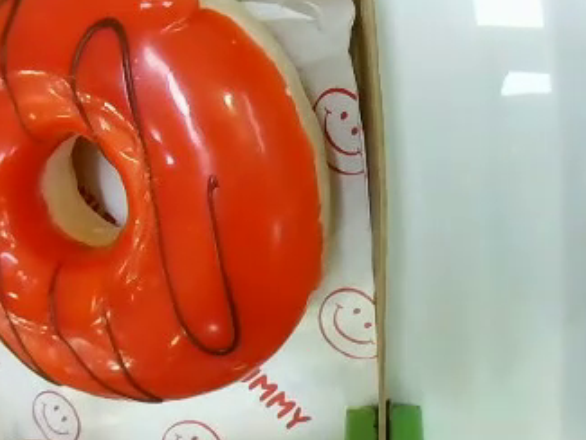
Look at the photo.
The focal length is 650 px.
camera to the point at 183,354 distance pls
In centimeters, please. The point at 183,354 sits about 11.9 cm away.
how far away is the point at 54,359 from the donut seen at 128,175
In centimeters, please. Estimated: 4.4 cm.
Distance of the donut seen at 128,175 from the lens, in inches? About 4.4 in from the camera.
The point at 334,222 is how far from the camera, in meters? The camera is 0.137 m from the point at 334,222.
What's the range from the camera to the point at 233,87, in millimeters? The depth is 106 mm.
